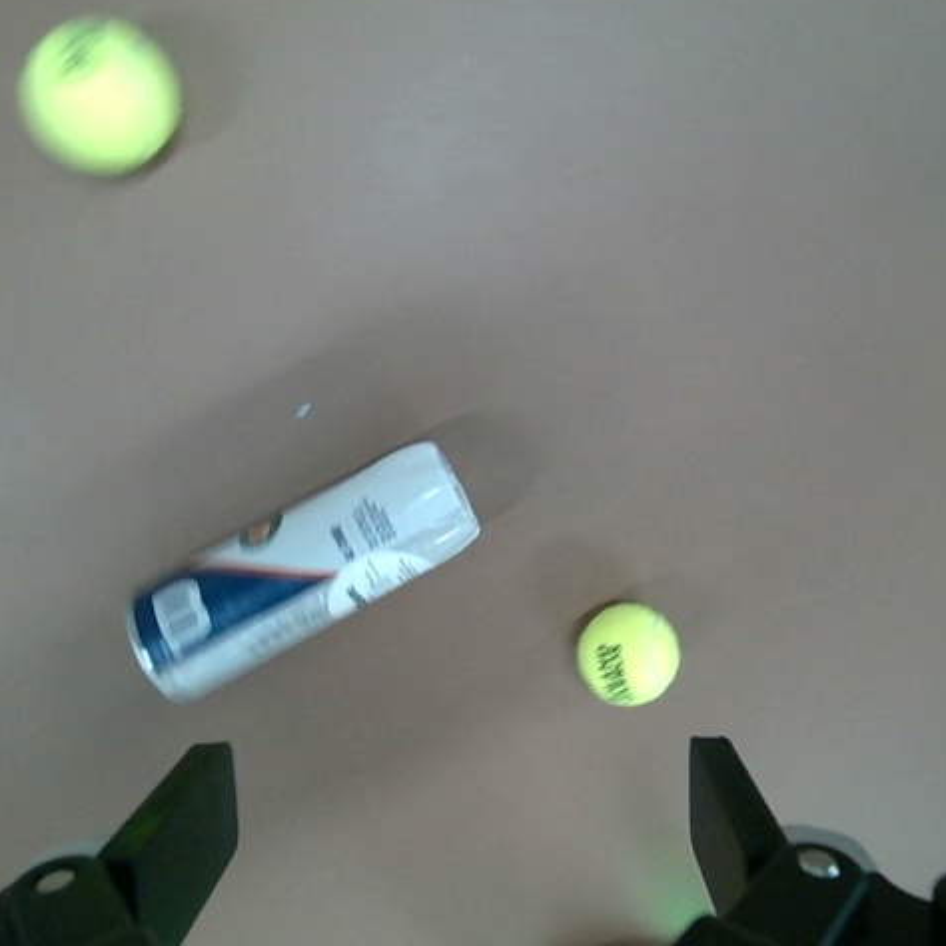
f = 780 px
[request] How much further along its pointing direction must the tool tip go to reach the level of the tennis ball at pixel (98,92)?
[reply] approx. 247 millimetres
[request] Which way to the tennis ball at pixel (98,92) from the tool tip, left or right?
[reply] left
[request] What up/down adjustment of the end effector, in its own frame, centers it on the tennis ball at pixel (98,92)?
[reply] up: 221 millimetres
